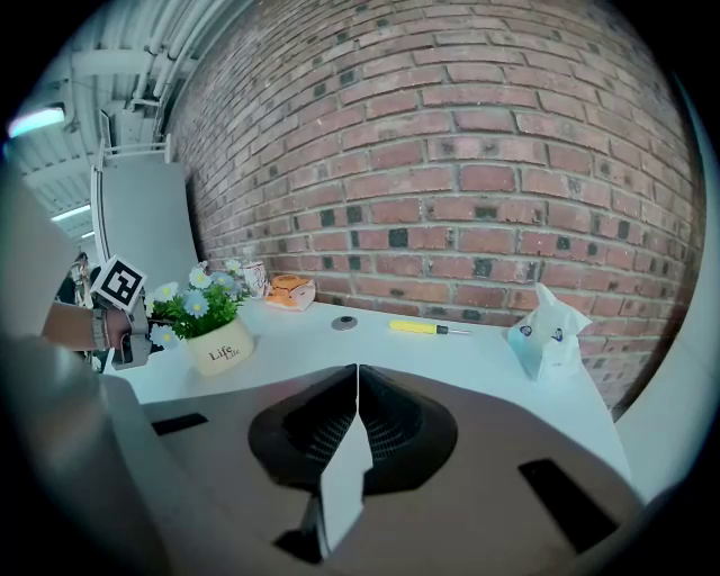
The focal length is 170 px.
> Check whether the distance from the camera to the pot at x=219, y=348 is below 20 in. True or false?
True
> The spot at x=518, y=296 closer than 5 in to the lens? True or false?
False
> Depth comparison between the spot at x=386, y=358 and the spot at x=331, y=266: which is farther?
It would be the spot at x=331, y=266.
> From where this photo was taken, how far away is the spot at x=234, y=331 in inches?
It's about 9.8 in away.
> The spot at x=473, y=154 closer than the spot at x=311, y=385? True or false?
False
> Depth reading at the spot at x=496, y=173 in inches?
Looks like 8.9 in.
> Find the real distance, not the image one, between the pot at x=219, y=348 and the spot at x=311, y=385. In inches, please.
Straight line: 10.3 in.
